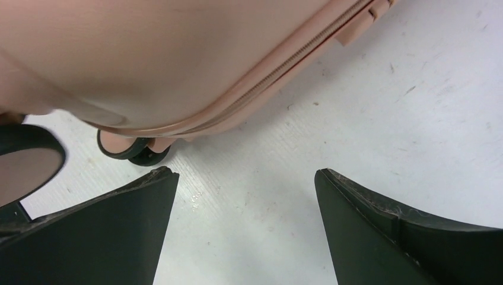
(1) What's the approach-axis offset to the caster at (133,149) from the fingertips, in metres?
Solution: Along the gripper's pointing direction, the caster at (133,149) lies ahead of the fingertips by 0.068 m.
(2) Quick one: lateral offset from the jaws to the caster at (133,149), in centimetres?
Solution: Centering the tool tip on the caster at (133,149) calls for a sideways translation of 10.5 cm left.
